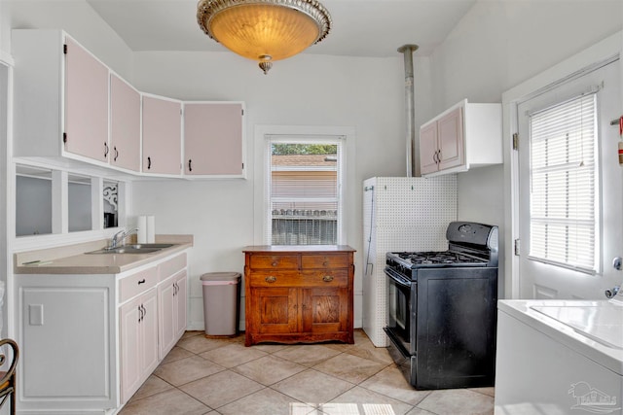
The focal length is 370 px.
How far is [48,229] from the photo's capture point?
8.47 feet

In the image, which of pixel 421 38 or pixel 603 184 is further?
pixel 421 38

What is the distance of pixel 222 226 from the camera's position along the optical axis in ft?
12.8

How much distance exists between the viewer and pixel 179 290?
3.45m

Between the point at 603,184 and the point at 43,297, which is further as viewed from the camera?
the point at 43,297

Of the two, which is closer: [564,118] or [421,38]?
[564,118]

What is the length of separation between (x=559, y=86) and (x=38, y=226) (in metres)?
3.42

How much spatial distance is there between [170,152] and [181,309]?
151 centimetres

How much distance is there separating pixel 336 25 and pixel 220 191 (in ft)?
6.55

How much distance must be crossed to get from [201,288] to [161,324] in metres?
0.96

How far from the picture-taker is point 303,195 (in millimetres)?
4035

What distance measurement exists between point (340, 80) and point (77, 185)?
8.90 feet

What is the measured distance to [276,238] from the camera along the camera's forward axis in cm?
402

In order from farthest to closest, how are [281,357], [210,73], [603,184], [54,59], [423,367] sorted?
[210,73]
[281,357]
[423,367]
[54,59]
[603,184]

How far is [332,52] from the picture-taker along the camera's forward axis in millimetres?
3914

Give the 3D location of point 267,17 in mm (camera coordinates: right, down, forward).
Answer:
(-205, -877, 1693)

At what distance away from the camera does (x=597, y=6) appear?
1854mm

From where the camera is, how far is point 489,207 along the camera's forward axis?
113 inches

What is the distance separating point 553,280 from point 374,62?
2.82 metres

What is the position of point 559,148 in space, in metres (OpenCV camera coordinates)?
(1.44, -0.34, 2.13)

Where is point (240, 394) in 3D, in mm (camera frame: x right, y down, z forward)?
(-492, 1303, 2555)

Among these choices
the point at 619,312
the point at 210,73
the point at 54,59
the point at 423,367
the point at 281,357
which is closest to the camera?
the point at 619,312

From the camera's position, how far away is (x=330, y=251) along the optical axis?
346 cm
